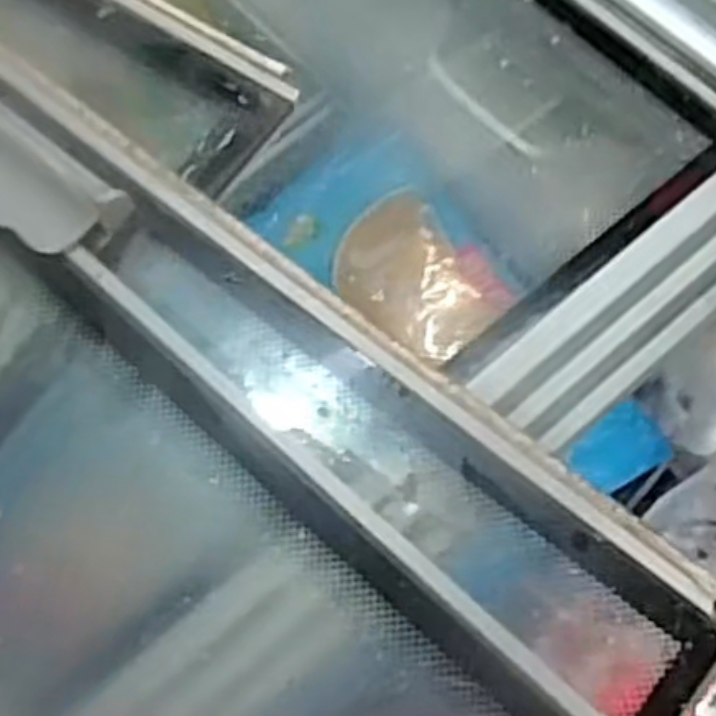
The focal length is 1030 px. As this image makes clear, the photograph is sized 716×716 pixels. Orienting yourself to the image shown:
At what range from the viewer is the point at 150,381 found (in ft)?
1.047

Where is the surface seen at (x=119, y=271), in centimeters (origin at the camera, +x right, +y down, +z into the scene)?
(-7.7, -2.8, 33.7)

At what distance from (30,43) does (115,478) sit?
171 mm

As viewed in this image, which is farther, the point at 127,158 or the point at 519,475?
the point at 127,158

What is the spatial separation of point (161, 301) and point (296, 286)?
43 mm

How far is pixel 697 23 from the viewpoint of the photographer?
39.2cm

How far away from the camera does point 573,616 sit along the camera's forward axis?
29.7cm

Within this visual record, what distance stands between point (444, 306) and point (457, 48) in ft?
0.387

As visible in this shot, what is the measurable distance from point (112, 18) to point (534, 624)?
267mm

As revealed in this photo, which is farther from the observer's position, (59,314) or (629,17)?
(629,17)

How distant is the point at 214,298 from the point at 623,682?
17.3 centimetres

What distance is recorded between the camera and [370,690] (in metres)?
0.294

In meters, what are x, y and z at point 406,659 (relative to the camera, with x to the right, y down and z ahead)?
(0.014, 0.085, 0.293)

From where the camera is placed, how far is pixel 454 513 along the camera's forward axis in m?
0.310

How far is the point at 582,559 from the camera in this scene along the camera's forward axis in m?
0.301

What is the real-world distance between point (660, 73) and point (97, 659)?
0.295m

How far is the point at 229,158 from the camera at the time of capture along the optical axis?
36.8cm

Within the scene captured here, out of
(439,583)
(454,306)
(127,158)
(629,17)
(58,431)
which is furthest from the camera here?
(454,306)

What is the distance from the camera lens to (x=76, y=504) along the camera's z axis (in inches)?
12.53

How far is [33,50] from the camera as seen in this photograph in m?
0.379

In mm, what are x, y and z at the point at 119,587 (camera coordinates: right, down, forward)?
(-72, 69, 314)

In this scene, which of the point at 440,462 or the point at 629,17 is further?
the point at 629,17

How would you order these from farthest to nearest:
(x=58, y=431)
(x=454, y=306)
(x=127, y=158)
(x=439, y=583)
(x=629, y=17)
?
(x=454, y=306) > (x=629, y=17) > (x=127, y=158) > (x=58, y=431) > (x=439, y=583)
